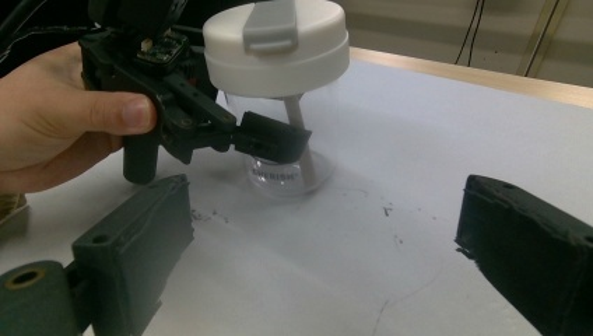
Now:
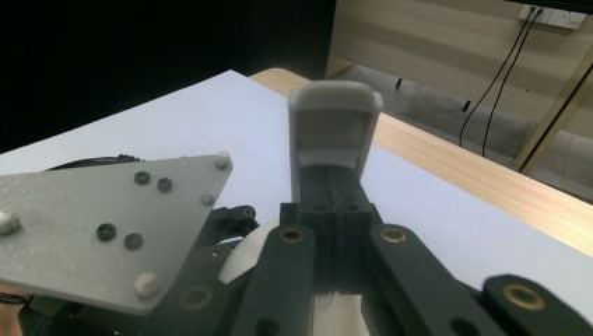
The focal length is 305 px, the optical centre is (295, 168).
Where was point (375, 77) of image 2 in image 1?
hidden
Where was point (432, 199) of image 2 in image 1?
[390, 79]
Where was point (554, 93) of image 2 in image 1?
[521, 49]
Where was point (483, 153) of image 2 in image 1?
hidden
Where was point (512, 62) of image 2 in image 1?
[476, 27]
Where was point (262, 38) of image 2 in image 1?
hidden
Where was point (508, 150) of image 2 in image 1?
hidden
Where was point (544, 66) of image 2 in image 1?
[507, 25]
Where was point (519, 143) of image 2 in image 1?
hidden
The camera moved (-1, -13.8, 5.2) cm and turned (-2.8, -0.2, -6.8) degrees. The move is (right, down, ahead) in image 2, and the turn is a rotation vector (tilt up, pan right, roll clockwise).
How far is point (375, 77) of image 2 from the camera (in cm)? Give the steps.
Match in image 1: hidden, so can't triangulate
Depth by eye ≈ 196.1 cm
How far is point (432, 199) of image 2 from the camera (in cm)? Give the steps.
Match in image 1: (390, 79)
Lens distortion: small
With the camera's turn undone = (390, 79) rotated by (2.8, 0.2, 6.8) degrees = (404, 75)
Disparity in y = 75 − 199 = -124 px
Pixels from centre = 75 − 168 = -93 px
Depth = (focal length × move down − pixels from centre × move ahead) / disparity = (305 × (-13.8) − (-93) × 5.2) / (-124) = (-4209 − (-483.6)) / (-124) = -3725.4 / (-124) = 30.0 cm
